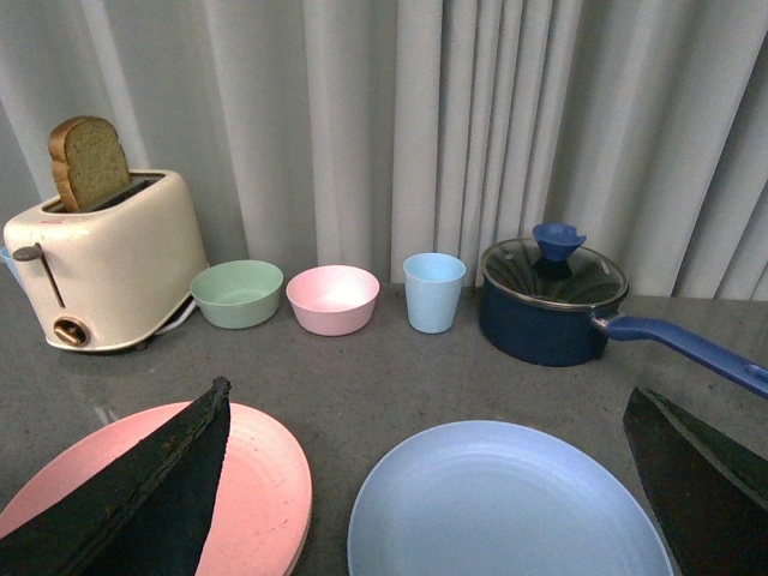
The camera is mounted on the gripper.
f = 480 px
**Hey, which is nearer the camera, the blue plate @ (x=504, y=505) or the green bowl @ (x=237, y=292)?**
the blue plate

**Let me know the depth of the pink plate @ (x=270, y=481). Round it. Don't use digits.**
fifteen inches

**Would the green bowl @ (x=237, y=292) go between two walls 8.9 inches apart? Yes or no?**
yes

**Hey, how wide's the pink bowl @ (x=333, y=299)? Round it. Don't use digits.**
four inches

